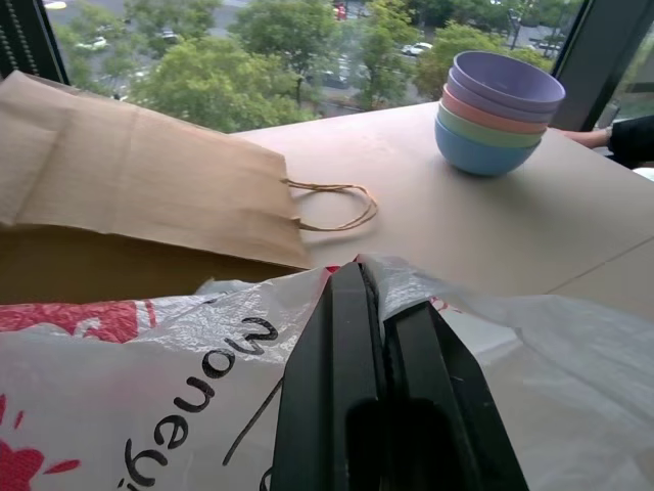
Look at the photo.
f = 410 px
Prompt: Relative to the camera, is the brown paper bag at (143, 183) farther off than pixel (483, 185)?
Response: no

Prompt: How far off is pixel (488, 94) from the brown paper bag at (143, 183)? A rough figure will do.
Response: about 35 cm

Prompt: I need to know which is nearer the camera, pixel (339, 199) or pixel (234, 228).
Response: pixel (234, 228)

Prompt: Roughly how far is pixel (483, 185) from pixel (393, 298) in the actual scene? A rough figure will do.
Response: about 41 cm

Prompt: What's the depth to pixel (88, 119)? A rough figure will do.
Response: about 29 cm

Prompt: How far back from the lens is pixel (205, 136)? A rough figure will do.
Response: about 36 cm

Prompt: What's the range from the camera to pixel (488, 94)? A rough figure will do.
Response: about 42 cm

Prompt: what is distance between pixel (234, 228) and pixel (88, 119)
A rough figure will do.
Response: about 13 cm

